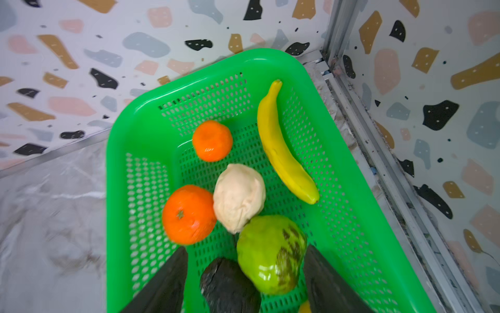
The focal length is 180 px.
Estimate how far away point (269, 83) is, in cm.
24.8
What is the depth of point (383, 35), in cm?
25.0
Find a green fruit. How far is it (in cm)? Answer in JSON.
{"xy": [271, 246], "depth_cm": 17.2}
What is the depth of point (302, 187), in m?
0.23
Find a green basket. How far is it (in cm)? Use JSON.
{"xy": [153, 162], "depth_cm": 26.9}
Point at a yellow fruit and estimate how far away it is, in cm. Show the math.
Location: (292, 174)
Edge pixels: (266, 95), (300, 199)
Size in pixels = √((300 − 266)² + (199 − 95)²) = 109 px
Real size ≈ 14.1 cm
Distance = focal length × real size / size in pixels = 180 × 14.1 / 109 = 23.3 cm
